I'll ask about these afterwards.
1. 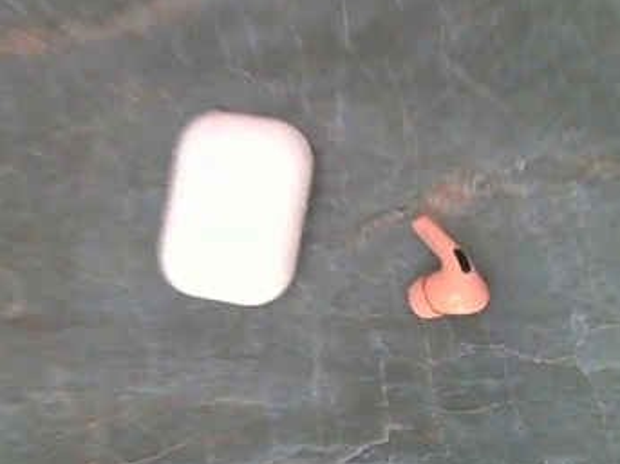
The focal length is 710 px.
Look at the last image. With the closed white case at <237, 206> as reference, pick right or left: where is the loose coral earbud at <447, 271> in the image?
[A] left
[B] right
B
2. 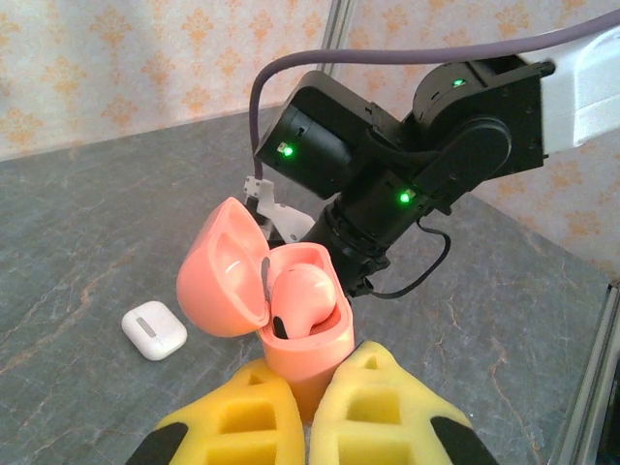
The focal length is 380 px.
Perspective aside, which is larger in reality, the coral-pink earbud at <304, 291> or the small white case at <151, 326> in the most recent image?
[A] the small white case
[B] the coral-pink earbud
A
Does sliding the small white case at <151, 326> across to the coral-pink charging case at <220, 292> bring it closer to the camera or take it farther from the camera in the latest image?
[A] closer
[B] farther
A
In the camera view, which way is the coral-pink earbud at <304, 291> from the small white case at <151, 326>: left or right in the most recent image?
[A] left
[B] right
B
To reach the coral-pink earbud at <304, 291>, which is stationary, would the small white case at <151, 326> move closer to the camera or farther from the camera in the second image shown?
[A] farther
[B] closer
B
